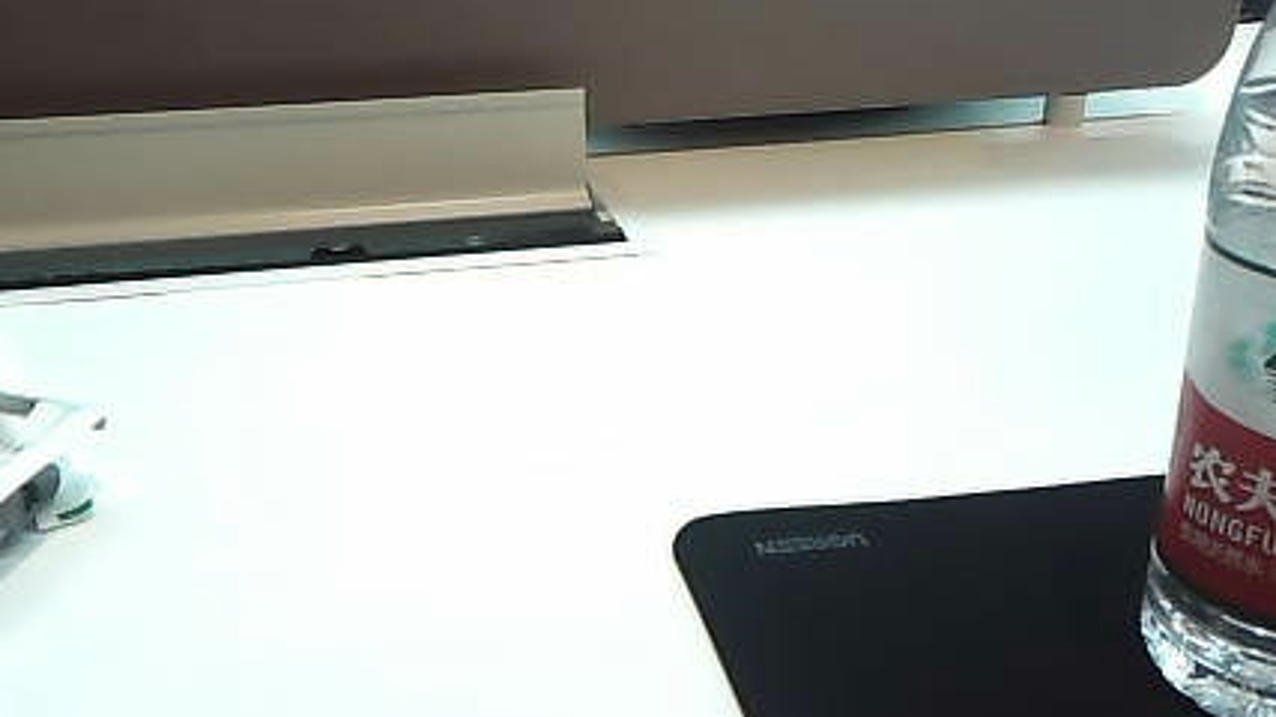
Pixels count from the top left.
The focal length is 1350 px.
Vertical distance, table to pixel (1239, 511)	6.4 cm
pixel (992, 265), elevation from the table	0.0 cm
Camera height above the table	24.4 cm
